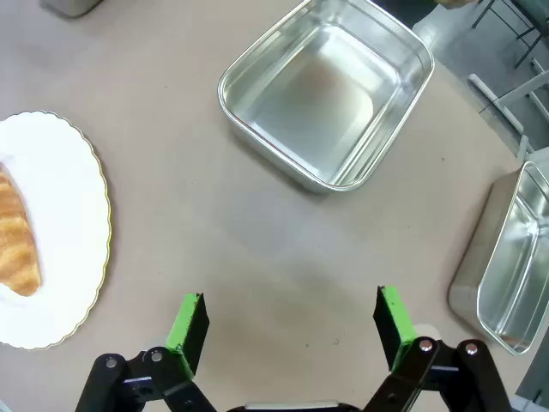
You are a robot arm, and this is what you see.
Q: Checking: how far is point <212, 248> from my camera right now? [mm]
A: 245 millimeters
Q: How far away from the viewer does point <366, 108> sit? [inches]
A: 11.0 inches
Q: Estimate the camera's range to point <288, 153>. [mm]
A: 264 millimeters
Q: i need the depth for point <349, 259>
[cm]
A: 25.9 centimeters
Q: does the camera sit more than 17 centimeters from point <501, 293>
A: yep
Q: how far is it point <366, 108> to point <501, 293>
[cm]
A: 25.8 centimeters
